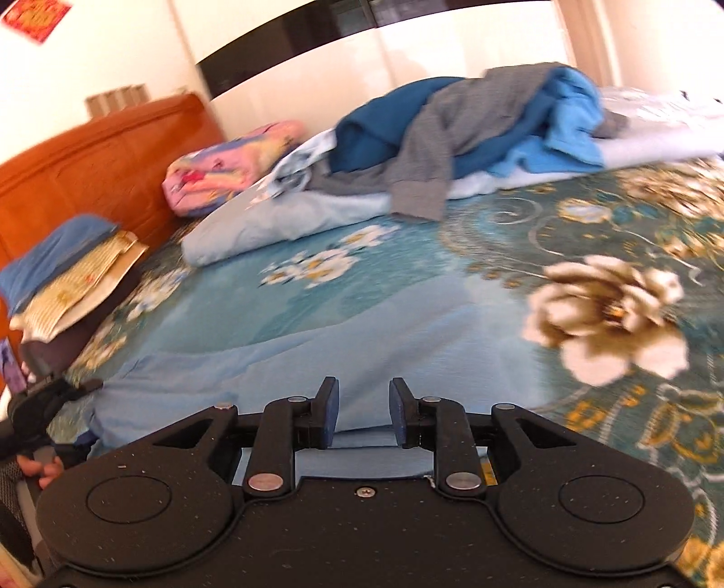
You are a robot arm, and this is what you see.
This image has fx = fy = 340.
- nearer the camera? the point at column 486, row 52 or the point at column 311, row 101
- the point at column 486, row 52
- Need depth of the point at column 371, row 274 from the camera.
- roughly 1.3 feet
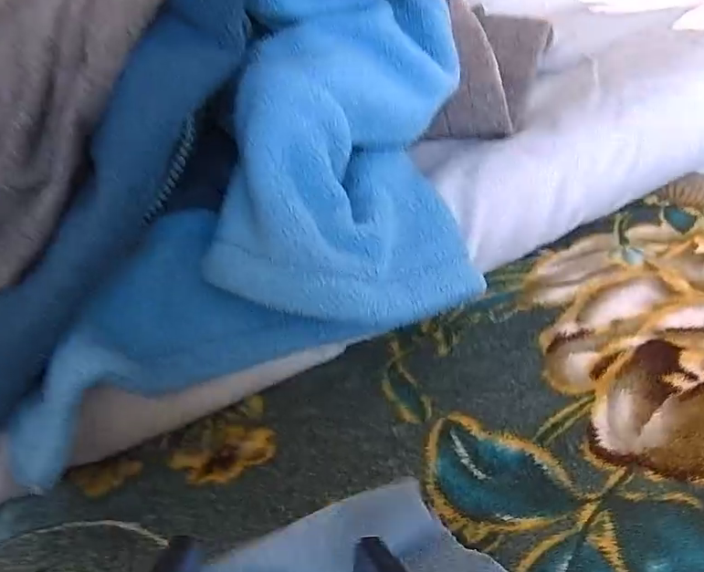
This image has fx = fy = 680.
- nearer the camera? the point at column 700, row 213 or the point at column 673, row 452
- the point at column 673, row 452
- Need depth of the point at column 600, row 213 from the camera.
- roughly 1.0 feet
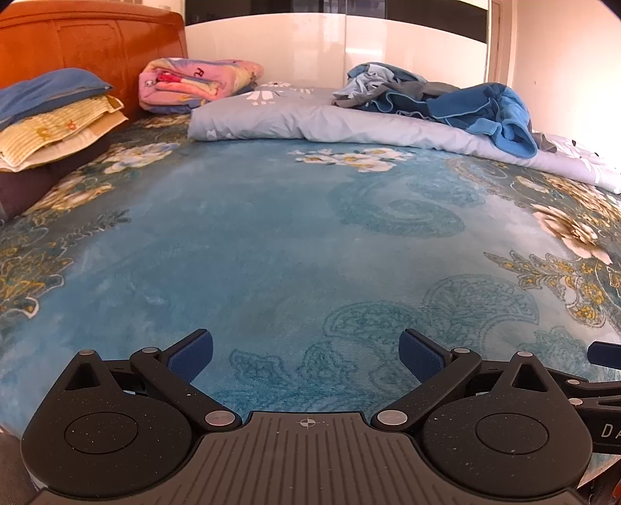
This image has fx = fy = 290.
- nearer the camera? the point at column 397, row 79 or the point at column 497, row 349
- the point at column 497, row 349
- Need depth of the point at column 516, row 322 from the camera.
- roughly 0.6 feet
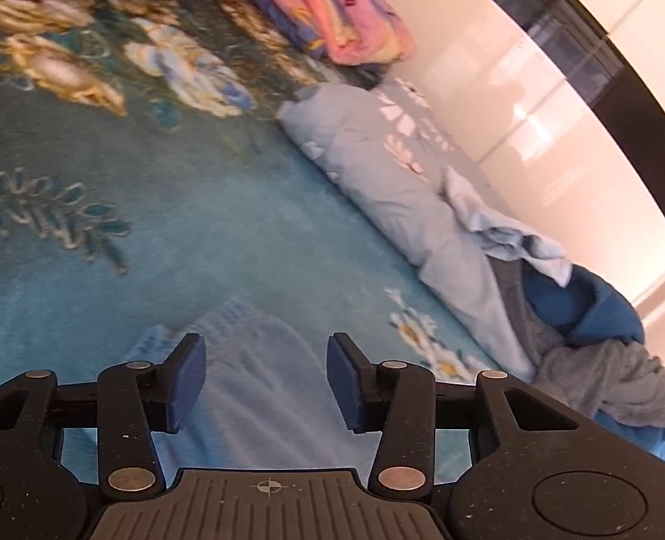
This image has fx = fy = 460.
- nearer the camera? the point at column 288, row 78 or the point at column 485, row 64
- the point at column 288, row 78
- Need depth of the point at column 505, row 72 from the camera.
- roughly 5.4 feet
